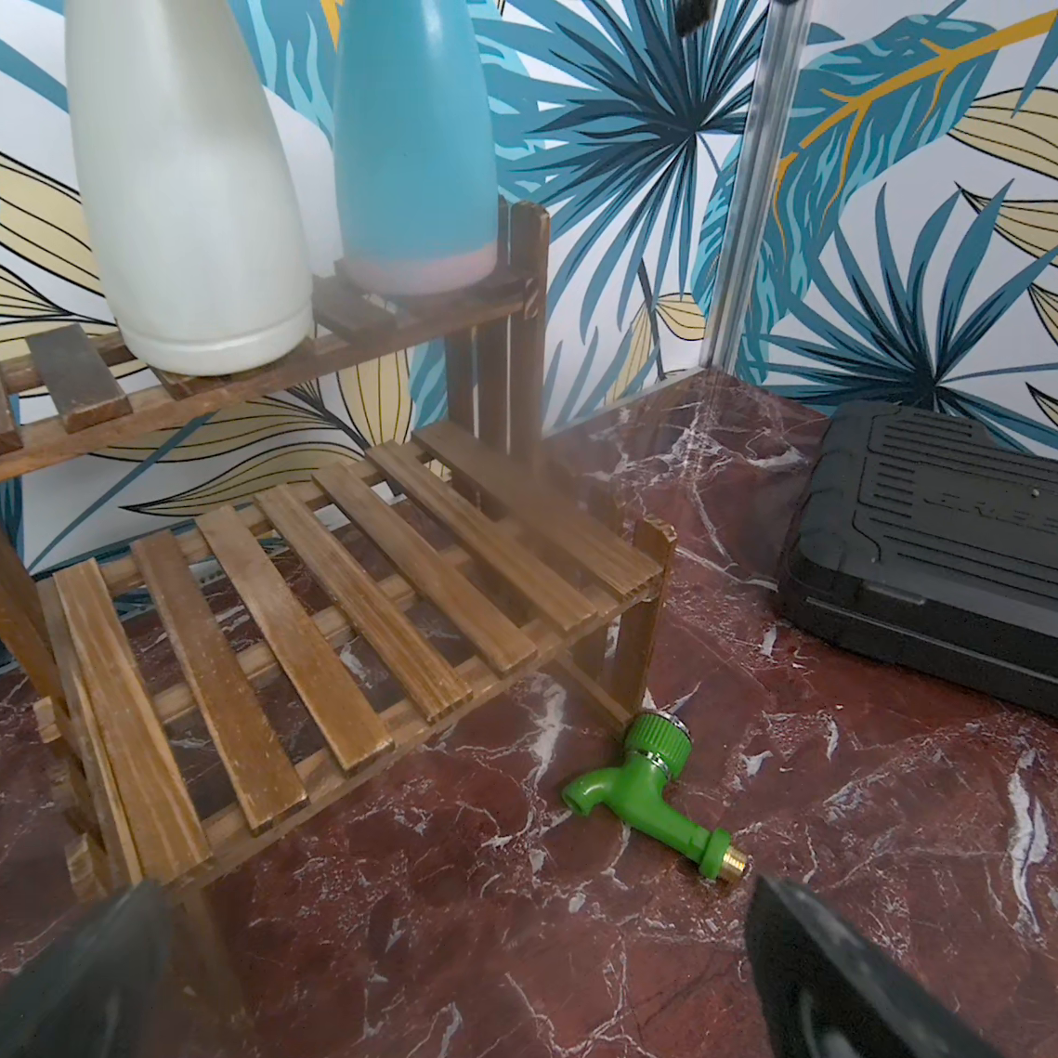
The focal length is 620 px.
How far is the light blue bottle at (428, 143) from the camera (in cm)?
29.4
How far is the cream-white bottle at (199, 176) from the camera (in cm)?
22.0
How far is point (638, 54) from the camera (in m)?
0.628
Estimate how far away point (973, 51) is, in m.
0.587
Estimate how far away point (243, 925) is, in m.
0.360
